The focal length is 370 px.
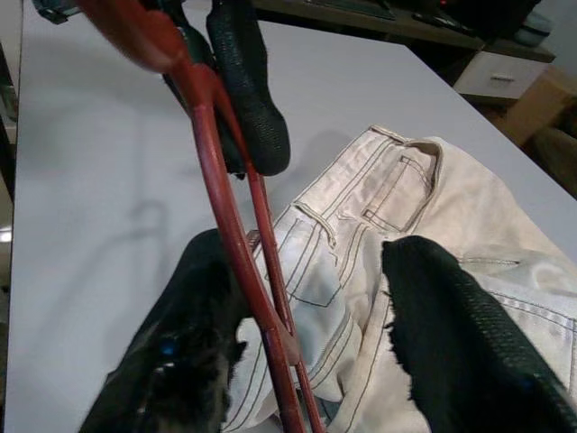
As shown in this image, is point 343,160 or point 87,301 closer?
point 87,301

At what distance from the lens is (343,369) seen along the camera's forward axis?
0.198 metres

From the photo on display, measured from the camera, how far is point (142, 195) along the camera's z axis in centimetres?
28.5

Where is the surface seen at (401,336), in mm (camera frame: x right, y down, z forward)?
(27, 29, 86)

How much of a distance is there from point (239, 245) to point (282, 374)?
34mm

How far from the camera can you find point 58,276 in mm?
224

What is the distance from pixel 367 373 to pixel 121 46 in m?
0.189

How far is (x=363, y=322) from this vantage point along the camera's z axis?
0.720ft

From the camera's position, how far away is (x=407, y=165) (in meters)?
0.352

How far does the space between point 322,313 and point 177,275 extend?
148 mm

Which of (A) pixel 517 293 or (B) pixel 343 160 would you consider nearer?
(A) pixel 517 293

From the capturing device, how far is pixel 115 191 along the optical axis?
27.9 cm

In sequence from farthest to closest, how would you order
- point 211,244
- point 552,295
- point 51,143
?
point 51,143 → point 552,295 → point 211,244

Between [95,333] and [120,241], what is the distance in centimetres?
6.6

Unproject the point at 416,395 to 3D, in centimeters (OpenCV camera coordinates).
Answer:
(2.8, 4.1, 8.1)

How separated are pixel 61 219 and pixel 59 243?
0.020 metres

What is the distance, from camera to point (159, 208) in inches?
11.03

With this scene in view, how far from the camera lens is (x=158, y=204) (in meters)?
0.283

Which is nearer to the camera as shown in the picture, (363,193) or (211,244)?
(211,244)

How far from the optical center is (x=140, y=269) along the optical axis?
24.3cm

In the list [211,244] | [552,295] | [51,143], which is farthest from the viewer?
[51,143]

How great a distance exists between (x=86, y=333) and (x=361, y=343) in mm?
158

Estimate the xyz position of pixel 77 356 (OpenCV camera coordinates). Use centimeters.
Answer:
(-11.6, 7.9, 19.9)
